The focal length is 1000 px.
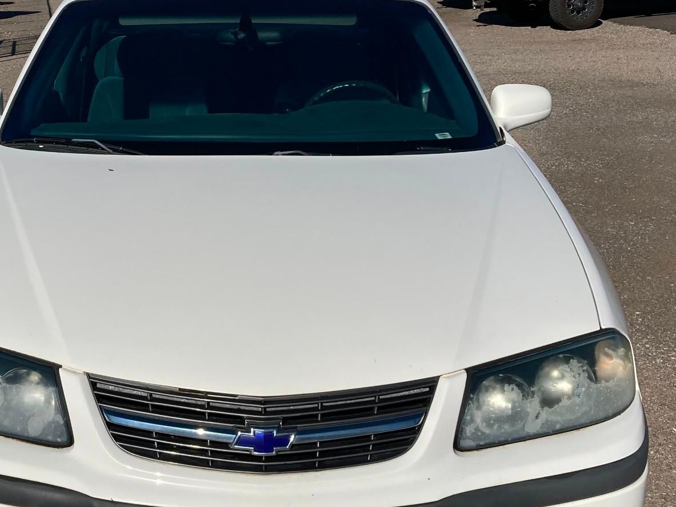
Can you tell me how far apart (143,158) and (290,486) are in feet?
4.24

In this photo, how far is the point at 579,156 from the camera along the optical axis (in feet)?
27.1

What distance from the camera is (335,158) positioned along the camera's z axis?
3091 mm

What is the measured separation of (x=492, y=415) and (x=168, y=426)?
711mm

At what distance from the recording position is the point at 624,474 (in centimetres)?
235

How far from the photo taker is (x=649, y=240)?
20.1 ft

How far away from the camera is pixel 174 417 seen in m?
2.12

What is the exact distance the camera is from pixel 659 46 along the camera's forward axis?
600 inches

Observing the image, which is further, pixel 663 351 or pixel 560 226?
pixel 663 351

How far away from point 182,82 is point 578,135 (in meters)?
6.17

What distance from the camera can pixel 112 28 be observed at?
3.75 meters

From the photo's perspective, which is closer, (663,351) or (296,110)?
(296,110)

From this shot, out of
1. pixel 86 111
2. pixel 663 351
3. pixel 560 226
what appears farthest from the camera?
pixel 663 351

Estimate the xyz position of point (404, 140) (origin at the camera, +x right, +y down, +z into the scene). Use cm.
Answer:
(21, -36, 328)

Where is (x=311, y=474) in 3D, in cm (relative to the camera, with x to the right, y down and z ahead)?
(-6, 46, 214)

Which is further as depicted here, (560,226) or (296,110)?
(296,110)

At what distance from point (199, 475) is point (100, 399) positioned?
267 mm

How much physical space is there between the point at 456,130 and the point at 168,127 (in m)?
0.96

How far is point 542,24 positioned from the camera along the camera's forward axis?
61.1ft

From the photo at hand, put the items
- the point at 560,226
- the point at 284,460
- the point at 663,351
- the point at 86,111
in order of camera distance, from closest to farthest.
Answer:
the point at 284,460, the point at 560,226, the point at 86,111, the point at 663,351

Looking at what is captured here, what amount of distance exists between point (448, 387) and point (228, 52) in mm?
1847

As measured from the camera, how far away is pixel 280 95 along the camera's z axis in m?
3.49

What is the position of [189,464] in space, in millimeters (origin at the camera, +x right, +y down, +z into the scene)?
(-315, 446, 2118)
